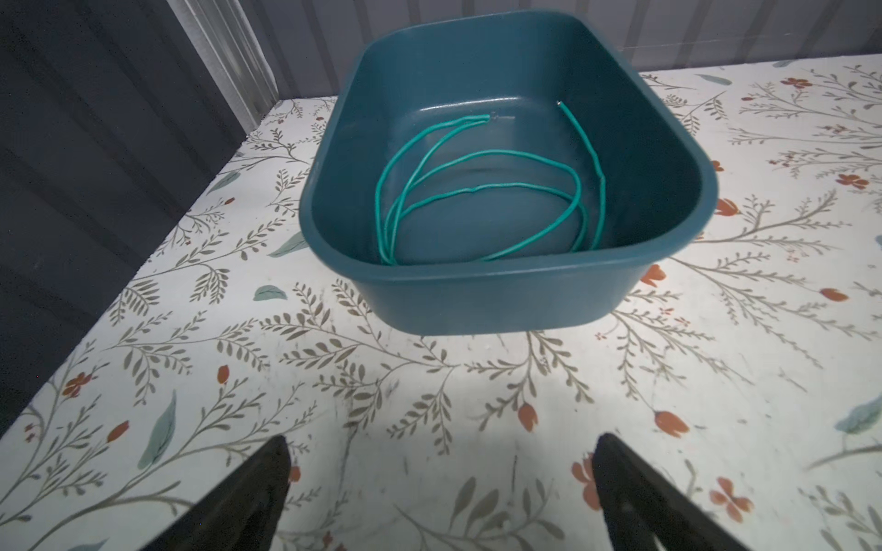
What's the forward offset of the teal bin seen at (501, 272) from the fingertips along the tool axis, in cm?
2.9

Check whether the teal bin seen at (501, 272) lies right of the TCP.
Yep.

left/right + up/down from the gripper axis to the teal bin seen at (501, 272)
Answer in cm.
right by 2.1 and up by 4.3

